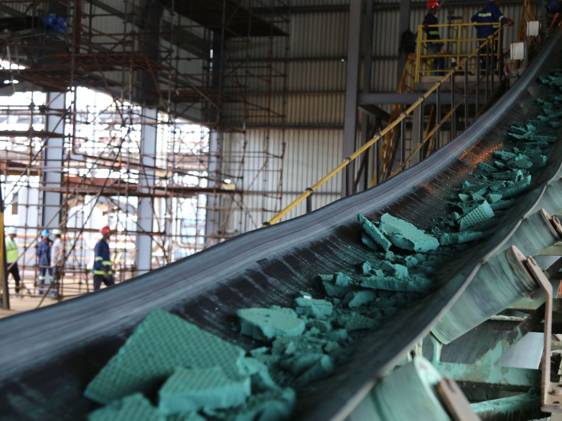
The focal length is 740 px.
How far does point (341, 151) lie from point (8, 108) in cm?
1212

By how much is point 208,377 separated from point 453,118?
9906 mm

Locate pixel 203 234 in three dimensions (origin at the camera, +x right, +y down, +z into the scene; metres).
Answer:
(-2.47, 0.77, 23.45)

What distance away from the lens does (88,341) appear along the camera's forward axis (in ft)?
6.99

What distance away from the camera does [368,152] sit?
13.0m

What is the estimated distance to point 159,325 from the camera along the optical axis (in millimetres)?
2112

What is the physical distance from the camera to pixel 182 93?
21.7 meters

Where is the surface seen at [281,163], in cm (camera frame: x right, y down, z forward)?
(0, -159, 2518)

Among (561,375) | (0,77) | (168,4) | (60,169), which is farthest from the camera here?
(168,4)

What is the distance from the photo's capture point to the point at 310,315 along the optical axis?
8.68ft

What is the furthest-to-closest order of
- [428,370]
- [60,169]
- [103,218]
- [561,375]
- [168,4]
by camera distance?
[103,218] > [168,4] > [60,169] > [561,375] > [428,370]

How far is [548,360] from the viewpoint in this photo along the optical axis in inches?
101

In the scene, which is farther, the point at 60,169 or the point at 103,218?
the point at 103,218

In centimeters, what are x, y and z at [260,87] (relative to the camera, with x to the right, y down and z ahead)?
(-72, -430, 2606)

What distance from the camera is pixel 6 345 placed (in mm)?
1952

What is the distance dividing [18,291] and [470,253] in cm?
1594

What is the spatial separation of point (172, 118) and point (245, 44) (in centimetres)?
411

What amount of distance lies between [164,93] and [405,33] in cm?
975

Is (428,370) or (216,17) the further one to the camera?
(216,17)

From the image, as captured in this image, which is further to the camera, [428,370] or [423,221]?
[423,221]

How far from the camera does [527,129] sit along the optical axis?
20.8 feet

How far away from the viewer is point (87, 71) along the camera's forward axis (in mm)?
15491

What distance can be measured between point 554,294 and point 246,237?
1871 millimetres
